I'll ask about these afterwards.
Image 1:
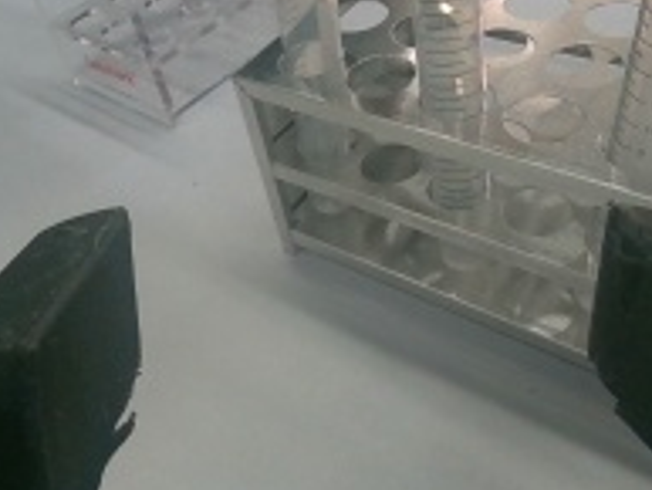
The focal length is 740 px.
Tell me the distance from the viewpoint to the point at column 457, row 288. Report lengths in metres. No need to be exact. 0.22
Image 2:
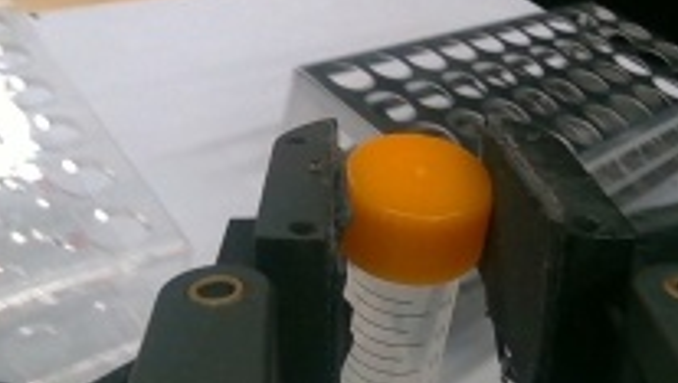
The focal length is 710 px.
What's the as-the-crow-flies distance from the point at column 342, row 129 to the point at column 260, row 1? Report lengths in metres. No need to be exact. 0.25
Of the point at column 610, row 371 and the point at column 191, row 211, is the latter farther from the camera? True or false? true
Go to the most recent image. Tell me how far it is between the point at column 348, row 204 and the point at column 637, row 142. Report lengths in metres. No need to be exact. 0.25
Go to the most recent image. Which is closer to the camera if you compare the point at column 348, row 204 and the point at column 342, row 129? point at column 348, row 204
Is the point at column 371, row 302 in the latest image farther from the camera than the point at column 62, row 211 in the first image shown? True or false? false
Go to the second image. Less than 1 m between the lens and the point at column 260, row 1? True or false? true
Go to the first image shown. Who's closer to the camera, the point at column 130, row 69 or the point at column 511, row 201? point at column 511, row 201
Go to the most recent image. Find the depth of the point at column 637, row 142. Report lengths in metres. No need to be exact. 0.31
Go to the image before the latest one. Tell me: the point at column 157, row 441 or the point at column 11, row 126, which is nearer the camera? point at column 157, row 441
